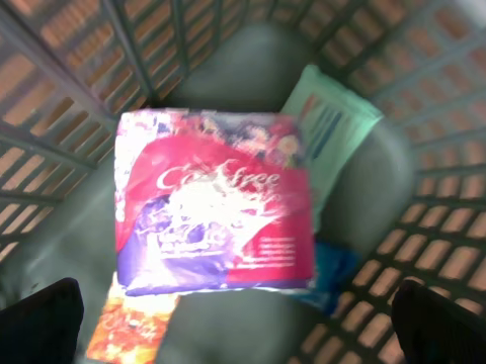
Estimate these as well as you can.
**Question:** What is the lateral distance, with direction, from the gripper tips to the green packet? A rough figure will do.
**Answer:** right: 3 in

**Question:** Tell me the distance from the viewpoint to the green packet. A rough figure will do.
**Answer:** 11 in

